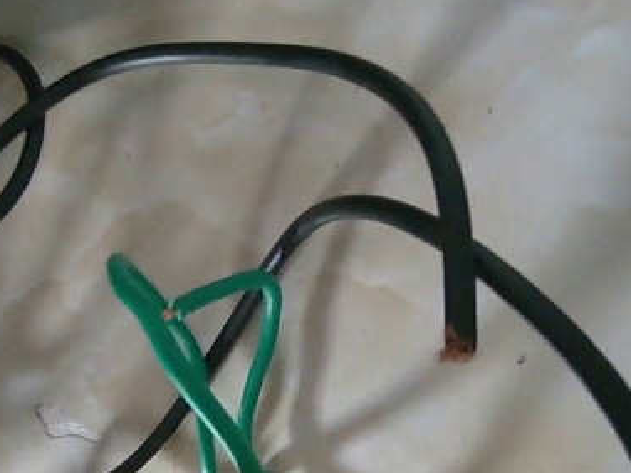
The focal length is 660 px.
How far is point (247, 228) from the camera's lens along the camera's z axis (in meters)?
0.113

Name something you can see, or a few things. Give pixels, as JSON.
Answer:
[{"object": "looped green cable", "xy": [232, 440]}]

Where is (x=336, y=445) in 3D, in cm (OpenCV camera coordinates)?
(0.4, 3.6, 11.1)

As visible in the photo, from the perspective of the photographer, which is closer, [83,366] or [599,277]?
[599,277]

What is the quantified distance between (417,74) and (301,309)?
4.1 centimetres

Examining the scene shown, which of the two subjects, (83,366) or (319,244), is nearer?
(319,244)

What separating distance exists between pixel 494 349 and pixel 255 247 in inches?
1.66

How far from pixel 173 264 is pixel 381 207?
0.043 m

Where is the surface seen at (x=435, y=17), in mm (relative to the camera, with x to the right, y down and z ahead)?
(17, -31, 100)

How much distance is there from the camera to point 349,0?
0.104m

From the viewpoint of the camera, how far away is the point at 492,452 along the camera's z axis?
0.102 m

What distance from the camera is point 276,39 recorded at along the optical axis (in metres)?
0.109

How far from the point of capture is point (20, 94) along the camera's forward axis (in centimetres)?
12.8

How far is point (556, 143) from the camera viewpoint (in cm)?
9.5

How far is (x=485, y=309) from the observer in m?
0.100

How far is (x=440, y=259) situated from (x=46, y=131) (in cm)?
7.9

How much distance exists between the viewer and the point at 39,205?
130mm

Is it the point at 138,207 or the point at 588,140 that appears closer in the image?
the point at 588,140
